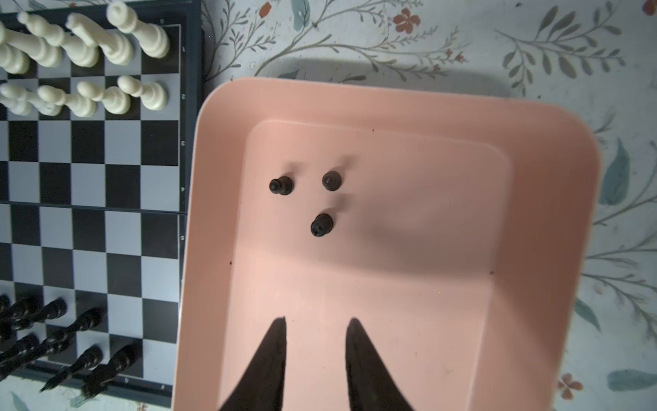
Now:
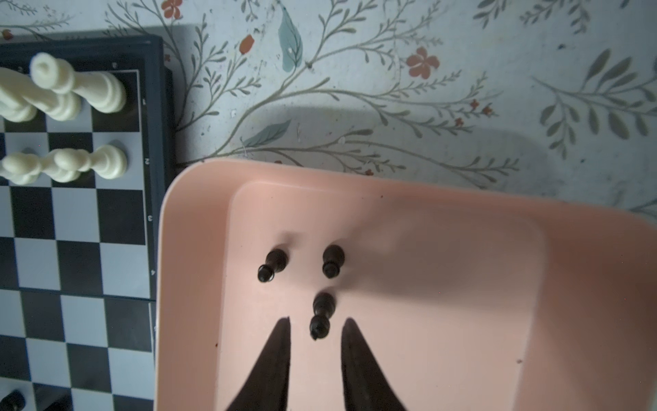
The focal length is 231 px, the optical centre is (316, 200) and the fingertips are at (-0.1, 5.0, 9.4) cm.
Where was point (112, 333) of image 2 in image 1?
[145, 243]
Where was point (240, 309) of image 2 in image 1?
[252, 231]
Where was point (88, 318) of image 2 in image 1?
[127, 230]
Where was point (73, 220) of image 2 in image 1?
[120, 147]
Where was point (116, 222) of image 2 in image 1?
[155, 148]
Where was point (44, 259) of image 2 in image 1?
[94, 180]
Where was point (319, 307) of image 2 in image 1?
[320, 217]
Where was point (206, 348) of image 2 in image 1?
[222, 261]
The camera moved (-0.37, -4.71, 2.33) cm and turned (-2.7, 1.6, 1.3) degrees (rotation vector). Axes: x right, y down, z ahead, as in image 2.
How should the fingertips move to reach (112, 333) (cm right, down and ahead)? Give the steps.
Match in image 1: (145, 243)
Lens distortion: small
With the camera's turn undone = (145, 243) rotated by (2.7, -1.6, -1.3) degrees = (137, 237)
Disparity in y = 237 - 333 = -96 px
Pixels from centre = 237 - 200 = 37 px
Depth = (focal length · move down - pixels from centre · move ahead) / disparity = (231 · (-4.71) - 37 · 2.33) / (-96) = (-1088.01 - 86.21) / (-96) = -1174.22 / (-96) = 12.2 cm
Right of the camera ≈ -10.8 cm
Down from the camera ≈ 6.6 cm
From the fingertips = (right, down, depth) - fingertips = (-10.8, 6.6, 12.2) - (-0.1, 5.0, 9.4) = (-10.7, 1.6, 2.8) cm
If I closed now, would that point be between the fingertips? no
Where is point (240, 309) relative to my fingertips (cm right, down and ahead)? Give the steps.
Match in image 1: (252, 231)
Lens distortion: small
With the camera's turn undone = (252, 231) rotated by (2.7, -1.6, -1.3) degrees = (246, 222)
Disparity in y = 222 - 309 = -87 px
Pixels from centre = 222 - 200 = 22 px
Depth = (focal length · move down - pixels from centre · move ahead) / disparity = (231 · (-4.71) - 22 · 2.33) / (-87) = (-1088.01 - 51.26) / (-87) = -1139.27 / (-87) = 13.1 cm
Right of the camera ≈ -4.3 cm
Down from the camera ≈ 5.8 cm
From the fingertips = (right, down, depth) - fingertips = (-4.3, 5.8, 13.1) - (-0.1, 5.0, 9.4) = (-4.2, 0.8, 3.7) cm
If I closed now, would that point be between the fingertips? no
